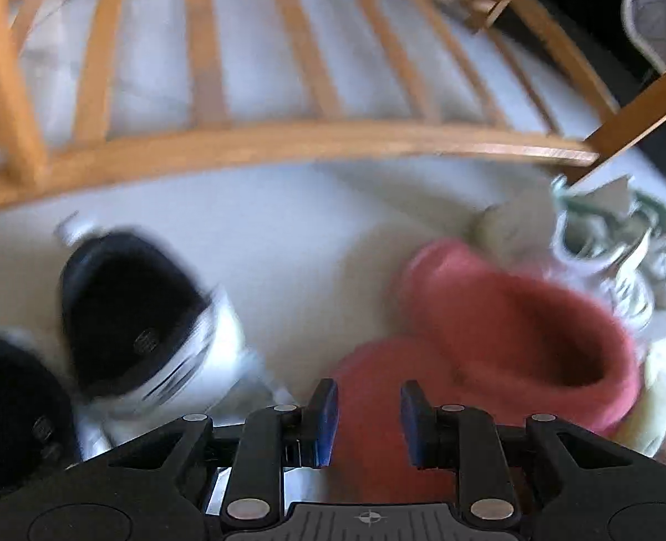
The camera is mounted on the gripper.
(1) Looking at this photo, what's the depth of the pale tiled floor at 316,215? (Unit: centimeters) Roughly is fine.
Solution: 25 centimeters
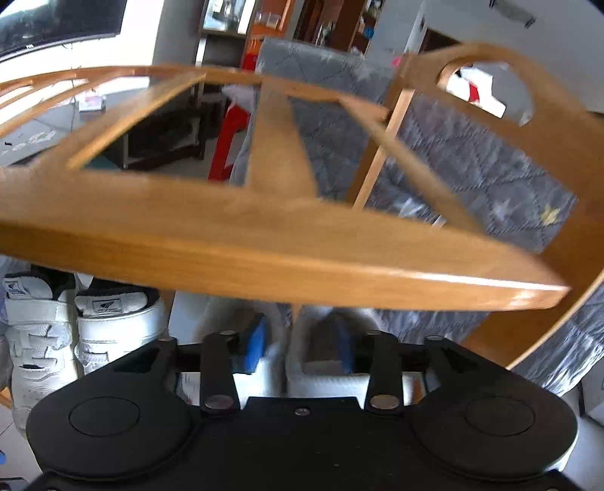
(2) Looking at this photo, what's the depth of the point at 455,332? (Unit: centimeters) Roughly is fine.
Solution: 31 centimeters
